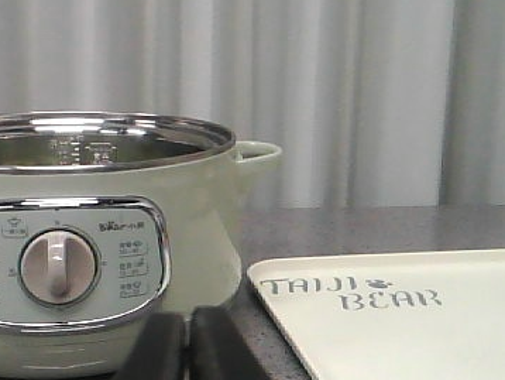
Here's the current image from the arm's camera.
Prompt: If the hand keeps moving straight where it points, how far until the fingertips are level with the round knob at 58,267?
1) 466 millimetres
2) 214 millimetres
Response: 2)

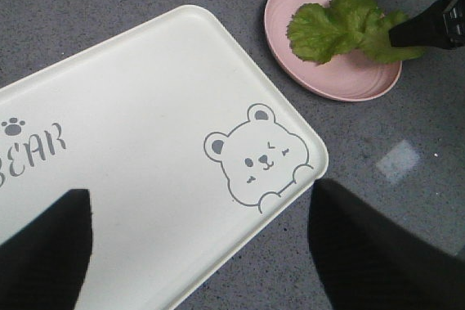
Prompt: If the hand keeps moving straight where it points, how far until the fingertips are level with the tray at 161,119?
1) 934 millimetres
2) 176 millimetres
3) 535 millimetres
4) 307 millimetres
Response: 4)

